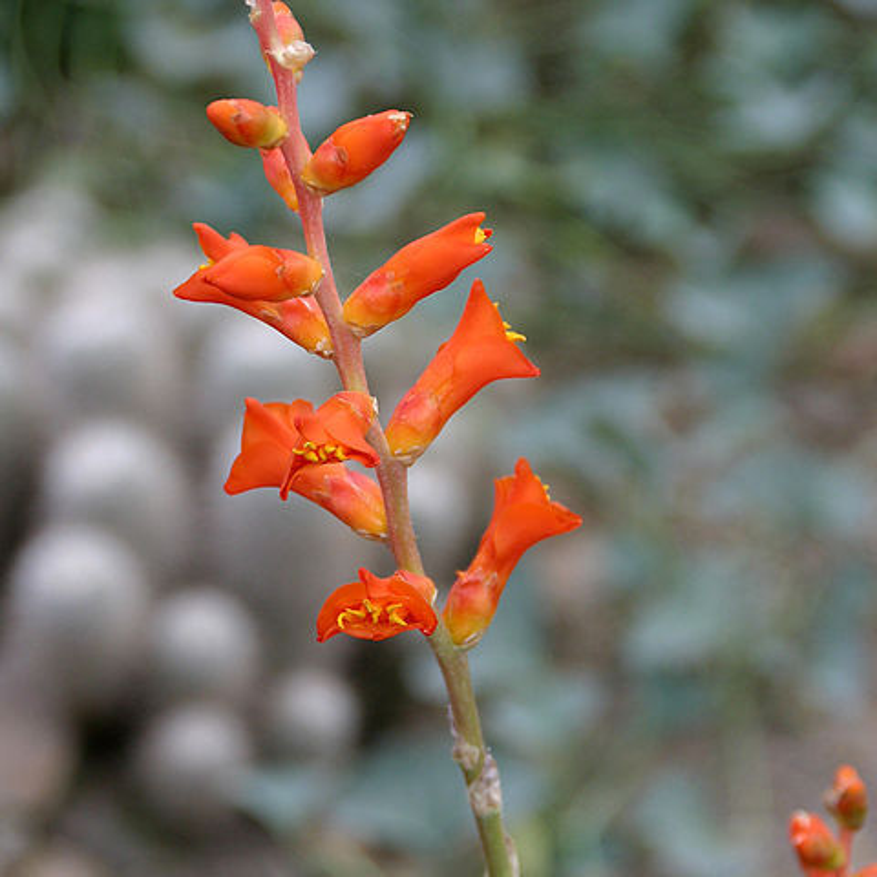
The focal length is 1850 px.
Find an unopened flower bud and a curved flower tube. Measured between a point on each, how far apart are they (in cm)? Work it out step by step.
Unopened flower bud: at (355, 150), depth ≈ 18.0 cm
Curved flower tube: at (503, 550), depth ≈ 19.8 cm
Gap in the image plane ≈ 4.3 cm
Depth gap = 19.8 - 18.0 = 1.8 cm
Straight-line distance = √(gap in the image plane² + depth gap²) = √(4.3² + 1.8²) = 4.7 cm
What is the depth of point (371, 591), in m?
0.180
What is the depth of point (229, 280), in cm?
17.4
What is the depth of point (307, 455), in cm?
17.7
